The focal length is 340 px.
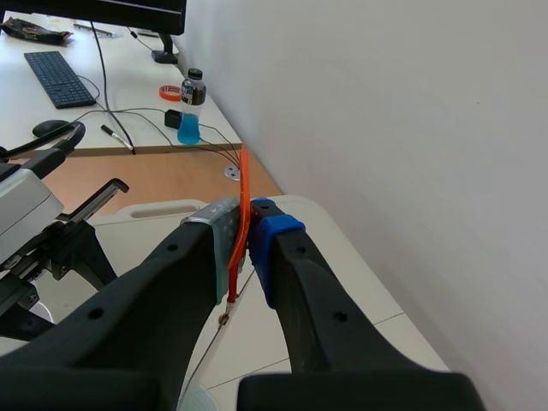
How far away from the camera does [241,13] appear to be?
1047mm

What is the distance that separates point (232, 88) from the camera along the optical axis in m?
1.171

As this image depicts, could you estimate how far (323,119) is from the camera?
0.791 metres

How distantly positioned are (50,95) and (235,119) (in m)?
0.567

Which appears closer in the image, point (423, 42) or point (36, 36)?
point (423, 42)

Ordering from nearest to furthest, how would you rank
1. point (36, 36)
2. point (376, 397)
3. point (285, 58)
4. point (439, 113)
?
1. point (376, 397)
2. point (439, 113)
3. point (285, 58)
4. point (36, 36)

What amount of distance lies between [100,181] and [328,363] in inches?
34.97

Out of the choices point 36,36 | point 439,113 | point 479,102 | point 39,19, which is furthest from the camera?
point 39,19

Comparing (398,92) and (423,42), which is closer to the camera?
(423,42)

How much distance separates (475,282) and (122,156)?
2.876ft

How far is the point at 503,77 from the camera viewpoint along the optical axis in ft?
1.517

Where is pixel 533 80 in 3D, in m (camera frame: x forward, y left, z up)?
(0.436, -0.335, 0.162)

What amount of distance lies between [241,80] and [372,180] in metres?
0.628

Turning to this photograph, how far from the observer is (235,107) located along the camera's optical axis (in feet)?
3.837

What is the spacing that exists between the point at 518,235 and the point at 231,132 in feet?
2.892

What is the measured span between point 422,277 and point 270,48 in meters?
0.718

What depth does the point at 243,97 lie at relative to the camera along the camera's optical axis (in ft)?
3.641

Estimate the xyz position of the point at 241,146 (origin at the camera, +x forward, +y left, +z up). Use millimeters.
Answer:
(1104, 122, 186)

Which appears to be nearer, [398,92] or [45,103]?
[398,92]

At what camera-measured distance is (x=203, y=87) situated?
92.7 centimetres

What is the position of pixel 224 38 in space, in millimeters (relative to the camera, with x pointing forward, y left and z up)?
(1172, 191, 579)

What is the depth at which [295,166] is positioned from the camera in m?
0.910

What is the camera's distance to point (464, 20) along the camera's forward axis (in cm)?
49.7
